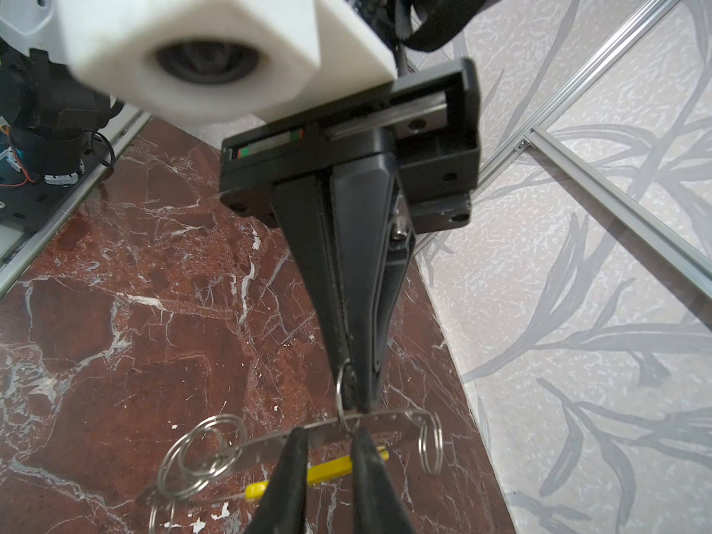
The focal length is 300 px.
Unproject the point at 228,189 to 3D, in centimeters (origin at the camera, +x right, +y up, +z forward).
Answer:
(-5.1, 2.9, 11.4)

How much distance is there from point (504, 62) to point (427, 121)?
71.4cm

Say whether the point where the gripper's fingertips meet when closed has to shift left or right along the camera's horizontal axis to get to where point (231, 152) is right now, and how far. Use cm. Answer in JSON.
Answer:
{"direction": "left", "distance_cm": 4.1}

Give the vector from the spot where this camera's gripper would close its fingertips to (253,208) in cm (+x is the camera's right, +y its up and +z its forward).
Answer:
(-3.4, 7.4, 3.2)

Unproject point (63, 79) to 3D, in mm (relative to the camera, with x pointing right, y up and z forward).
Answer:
(-285, 171, 266)

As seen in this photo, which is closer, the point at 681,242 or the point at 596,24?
the point at 681,242

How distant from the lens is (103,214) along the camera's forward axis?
364 mm

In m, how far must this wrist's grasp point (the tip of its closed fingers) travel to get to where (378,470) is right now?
0.026

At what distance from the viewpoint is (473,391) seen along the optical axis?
662 millimetres

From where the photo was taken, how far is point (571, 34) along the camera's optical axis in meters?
0.649

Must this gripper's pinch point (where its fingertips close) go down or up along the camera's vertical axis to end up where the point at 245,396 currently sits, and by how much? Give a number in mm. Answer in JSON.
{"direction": "down", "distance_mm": 93}

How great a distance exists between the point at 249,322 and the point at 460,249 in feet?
1.969

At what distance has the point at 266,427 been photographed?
34.1cm

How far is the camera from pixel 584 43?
0.664 m

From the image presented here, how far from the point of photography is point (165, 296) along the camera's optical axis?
1.160 feet

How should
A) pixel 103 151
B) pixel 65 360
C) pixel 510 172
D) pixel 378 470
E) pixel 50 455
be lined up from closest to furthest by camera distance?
pixel 378 470
pixel 50 455
pixel 65 360
pixel 103 151
pixel 510 172

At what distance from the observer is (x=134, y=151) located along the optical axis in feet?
1.523

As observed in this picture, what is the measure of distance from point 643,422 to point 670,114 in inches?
18.57

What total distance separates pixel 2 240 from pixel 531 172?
906mm

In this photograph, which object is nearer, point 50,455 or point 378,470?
point 378,470

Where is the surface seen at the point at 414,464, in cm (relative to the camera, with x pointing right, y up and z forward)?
(8.3, -26.9, 44.4)

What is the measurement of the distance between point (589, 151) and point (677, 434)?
47.1 centimetres

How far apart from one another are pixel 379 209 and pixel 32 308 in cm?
36.6

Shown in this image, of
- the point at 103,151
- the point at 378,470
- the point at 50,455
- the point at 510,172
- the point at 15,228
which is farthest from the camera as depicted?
the point at 510,172

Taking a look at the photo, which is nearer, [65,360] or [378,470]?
[378,470]

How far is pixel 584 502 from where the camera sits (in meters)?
0.479

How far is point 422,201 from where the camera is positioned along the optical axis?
0.455ft
